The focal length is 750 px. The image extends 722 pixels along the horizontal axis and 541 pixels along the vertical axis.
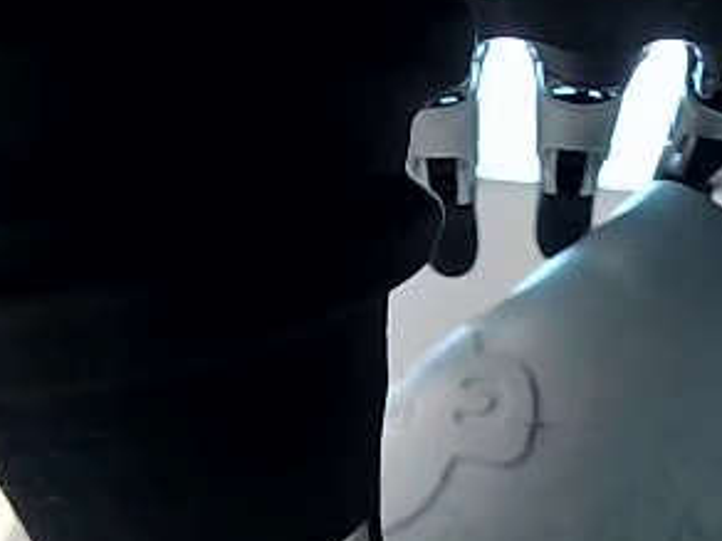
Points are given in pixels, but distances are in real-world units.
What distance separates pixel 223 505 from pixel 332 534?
0.038 feet

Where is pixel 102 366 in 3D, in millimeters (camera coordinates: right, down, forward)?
(-17, 7, 54)

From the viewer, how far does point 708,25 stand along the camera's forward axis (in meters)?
0.095

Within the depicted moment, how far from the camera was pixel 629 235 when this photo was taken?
0.116 metres

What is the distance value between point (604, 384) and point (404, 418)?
1.35 inches

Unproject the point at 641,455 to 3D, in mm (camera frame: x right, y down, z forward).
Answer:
(41, 27, 104)

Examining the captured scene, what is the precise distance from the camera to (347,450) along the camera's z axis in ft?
0.218

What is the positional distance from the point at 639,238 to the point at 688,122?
32 mm

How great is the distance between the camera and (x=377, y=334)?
68 mm

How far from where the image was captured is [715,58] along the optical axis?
0.336 ft

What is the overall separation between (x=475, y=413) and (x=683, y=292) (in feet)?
0.121

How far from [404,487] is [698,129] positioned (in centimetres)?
8.1

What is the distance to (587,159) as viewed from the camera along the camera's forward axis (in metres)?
0.154

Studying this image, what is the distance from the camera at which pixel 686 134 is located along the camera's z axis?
13.5 cm

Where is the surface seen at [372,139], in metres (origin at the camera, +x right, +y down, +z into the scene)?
(0.001, -0.010, 0.064)

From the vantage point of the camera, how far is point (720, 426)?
0.099 meters

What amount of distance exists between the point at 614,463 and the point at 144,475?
72 millimetres

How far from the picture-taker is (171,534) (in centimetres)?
6.2
